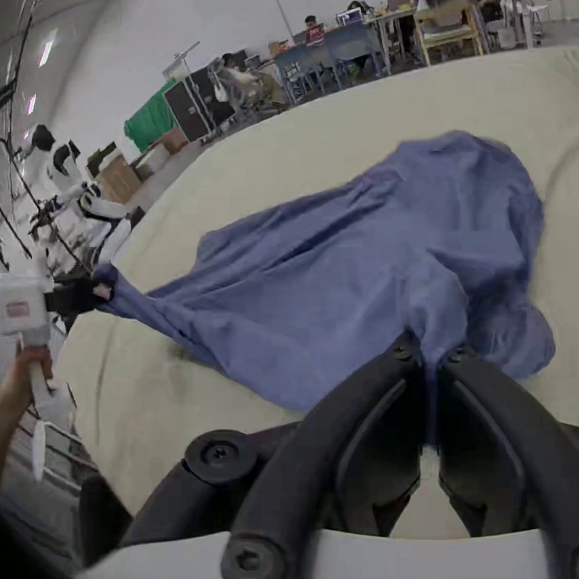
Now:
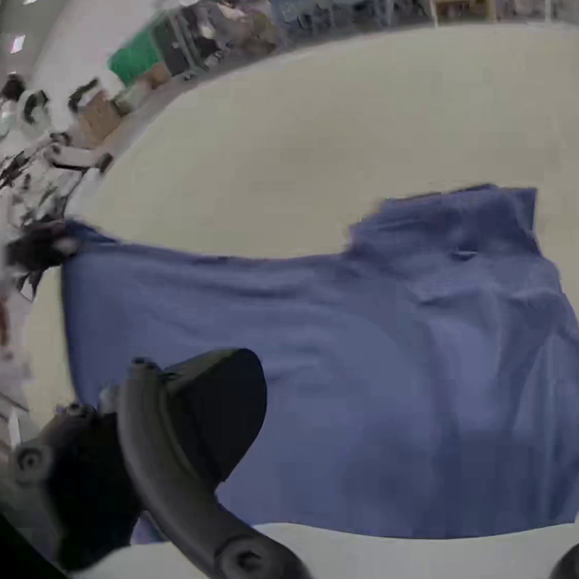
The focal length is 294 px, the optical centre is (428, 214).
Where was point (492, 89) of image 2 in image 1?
[478, 98]
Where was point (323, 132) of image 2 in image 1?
[363, 139]
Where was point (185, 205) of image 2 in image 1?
[258, 198]
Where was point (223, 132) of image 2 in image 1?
[278, 154]
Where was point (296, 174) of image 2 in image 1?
[350, 163]
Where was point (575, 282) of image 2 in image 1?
[540, 179]
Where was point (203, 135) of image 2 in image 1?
[258, 159]
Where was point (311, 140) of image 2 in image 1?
[356, 145]
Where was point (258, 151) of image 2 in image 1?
[314, 158]
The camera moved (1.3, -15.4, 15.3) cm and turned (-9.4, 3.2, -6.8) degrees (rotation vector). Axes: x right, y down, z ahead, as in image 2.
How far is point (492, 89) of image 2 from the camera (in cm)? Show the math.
Match in image 1: (478, 98)
Lens distortion: too large to triangulate
Depth ≈ 44.7 cm
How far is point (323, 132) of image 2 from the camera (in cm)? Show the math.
Match in image 1: (363, 139)
Lens distortion: too large to triangulate
Depth ≈ 43.1 cm
